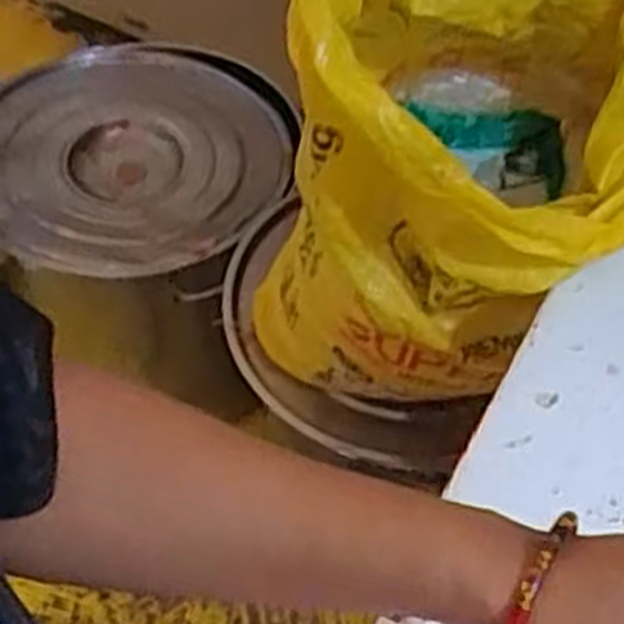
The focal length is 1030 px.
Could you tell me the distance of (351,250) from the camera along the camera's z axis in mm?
775

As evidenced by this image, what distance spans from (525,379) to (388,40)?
34.9 centimetres

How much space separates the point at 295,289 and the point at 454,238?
353mm

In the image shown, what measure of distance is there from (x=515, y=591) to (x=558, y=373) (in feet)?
1.16

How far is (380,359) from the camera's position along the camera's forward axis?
0.92m

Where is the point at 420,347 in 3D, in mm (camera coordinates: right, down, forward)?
(89, 29, 840)

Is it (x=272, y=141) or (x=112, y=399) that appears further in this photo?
(x=272, y=141)

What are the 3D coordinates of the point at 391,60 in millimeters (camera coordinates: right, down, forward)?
(70, -216, 911)

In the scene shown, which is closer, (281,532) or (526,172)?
(281,532)

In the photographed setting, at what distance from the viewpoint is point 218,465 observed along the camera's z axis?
0.38 metres

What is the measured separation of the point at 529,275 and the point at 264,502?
1.311 feet

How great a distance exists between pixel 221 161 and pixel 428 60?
1.608 ft

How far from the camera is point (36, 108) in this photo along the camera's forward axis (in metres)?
1.42

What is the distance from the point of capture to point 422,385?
0.94 meters

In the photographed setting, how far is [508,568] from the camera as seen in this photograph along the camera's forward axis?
1.114 ft

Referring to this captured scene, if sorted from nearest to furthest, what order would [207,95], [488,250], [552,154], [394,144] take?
[394,144] → [488,250] → [552,154] → [207,95]

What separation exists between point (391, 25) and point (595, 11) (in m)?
0.17

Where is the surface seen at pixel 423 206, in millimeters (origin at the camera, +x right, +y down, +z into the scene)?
(76, -71, 700)

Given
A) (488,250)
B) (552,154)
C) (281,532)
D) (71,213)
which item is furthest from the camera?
(71,213)

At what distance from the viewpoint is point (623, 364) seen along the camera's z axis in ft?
2.24

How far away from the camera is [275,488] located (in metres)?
0.37

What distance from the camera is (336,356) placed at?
1051mm

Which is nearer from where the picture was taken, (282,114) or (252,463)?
(252,463)
